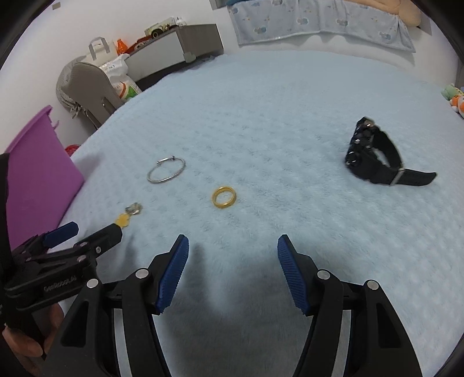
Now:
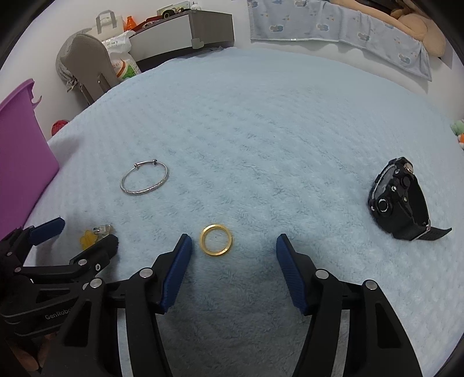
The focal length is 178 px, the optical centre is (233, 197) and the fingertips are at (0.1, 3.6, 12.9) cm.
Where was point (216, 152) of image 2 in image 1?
[220, 143]
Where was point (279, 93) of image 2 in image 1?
[269, 91]
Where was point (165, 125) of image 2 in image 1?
[176, 130]
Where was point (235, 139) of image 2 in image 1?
[233, 132]
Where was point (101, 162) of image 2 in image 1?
[125, 167]
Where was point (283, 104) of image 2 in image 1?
[271, 99]
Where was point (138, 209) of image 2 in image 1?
[164, 191]
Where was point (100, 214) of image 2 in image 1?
[132, 200]
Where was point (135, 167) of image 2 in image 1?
[158, 164]
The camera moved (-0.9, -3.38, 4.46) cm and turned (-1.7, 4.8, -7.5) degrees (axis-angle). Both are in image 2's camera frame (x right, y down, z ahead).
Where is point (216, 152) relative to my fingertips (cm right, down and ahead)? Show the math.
Match in image 1: (220, 143)
Lens distortion: small
Corrected for the turn = (220, 143) rotated by (1.7, -4.8, 7.5) degrees = (212, 134)
Disparity in y = 134 − 152 = -18 px
Pixels from centre = 134 − 197 = -63 px
Depth = (focal length × move down − pixels from centre × move ahead) ÷ disparity = (178 × (-3.38) − (-63) × 4.46) ÷ (-18) = (-601.64 − (-280.98)) ÷ (-18) = -320.66 ÷ (-18) = 17.8 cm
Right of the camera = (x − centre x) × depth ÷ focal length = (216 − 233) × 17.8 ÷ 178 = -1.7 cm
Down from the camera = (y − centre y) × depth ÷ focal length = (152 − 197) × 17.8 ÷ 178 = -4.5 cm
Offset = (right, down, depth) − fingertips = (-1.7, -4.5, 17.8) − (0.1, 3.6, 12.9) = (-1.8, -8.1, 4.9) cm
Is that point where the fingertips would close? no
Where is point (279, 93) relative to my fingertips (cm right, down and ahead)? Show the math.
Match in image 1: (269, 91)
Lens distortion: too large to triangulate
Depth by eye ≈ 25.9 cm
Right of the camera ≈ 7.9 cm
Down from the camera ≈ -17.7 cm
Offset = (right, down, depth) − fingertips = (7.9, -17.7, 25.9) − (0.1, 3.6, 12.9) = (7.8, -21.3, 13.0) cm
Is that point where the fingertips would close? no
